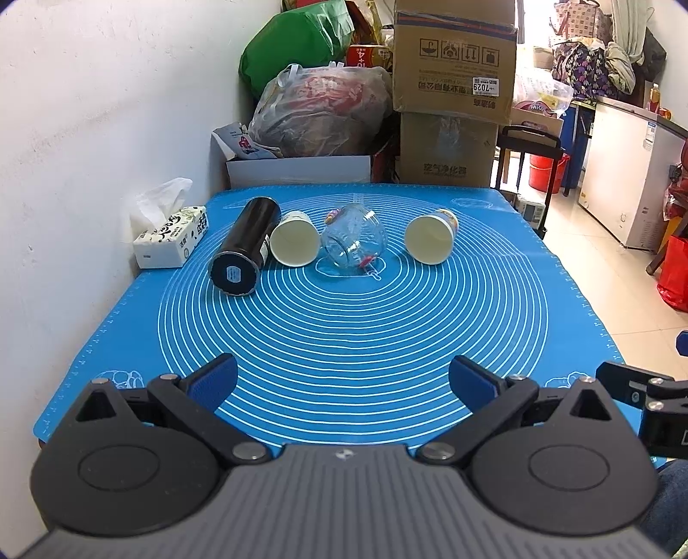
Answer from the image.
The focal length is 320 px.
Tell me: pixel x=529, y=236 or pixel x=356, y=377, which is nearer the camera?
Pixel x=356, y=377.
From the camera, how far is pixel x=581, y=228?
Roughly 157.1 cm.
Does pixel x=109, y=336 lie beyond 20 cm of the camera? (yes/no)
Yes.
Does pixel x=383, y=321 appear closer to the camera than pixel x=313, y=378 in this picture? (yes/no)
No.
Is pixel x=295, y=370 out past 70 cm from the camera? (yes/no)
No.
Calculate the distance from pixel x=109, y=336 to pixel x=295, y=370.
Roughly 26.4 cm.
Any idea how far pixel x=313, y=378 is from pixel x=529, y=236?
Roughly 45.6 cm.
